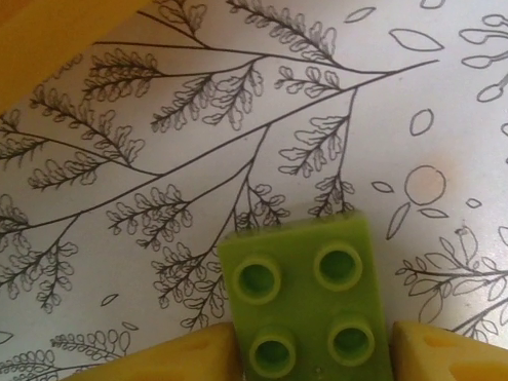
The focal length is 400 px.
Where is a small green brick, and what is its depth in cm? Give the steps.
Pixel: (301, 279)
Opposite edges: (241, 349), (383, 324)
Span in pixels = √((383 − 241)² + (349 − 324)²) = 144 px
Actual span ≈ 3.0 cm
Distance from the camera = focal length × actual span / span in pixels = 400 × 3.0 / 144 = 8.3 cm
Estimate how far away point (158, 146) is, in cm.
8.8
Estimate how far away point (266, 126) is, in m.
0.09
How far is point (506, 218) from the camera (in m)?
0.09
